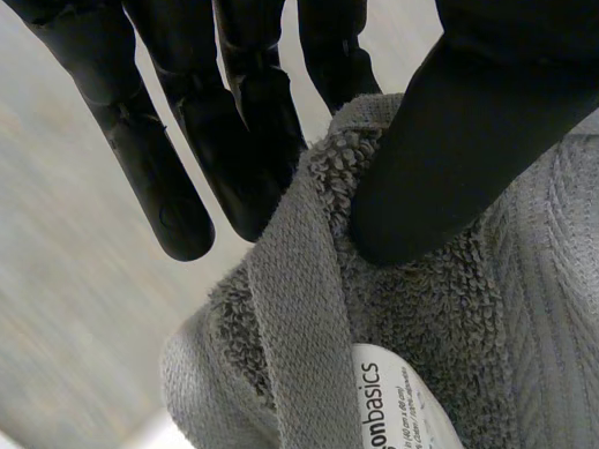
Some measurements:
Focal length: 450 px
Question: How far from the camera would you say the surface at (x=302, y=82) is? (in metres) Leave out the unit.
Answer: 0.682

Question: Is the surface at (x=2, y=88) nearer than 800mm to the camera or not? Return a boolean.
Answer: True

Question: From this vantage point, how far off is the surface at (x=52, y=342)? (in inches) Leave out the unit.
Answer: 23.5

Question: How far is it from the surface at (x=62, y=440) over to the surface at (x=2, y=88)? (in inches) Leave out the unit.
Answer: 18.1

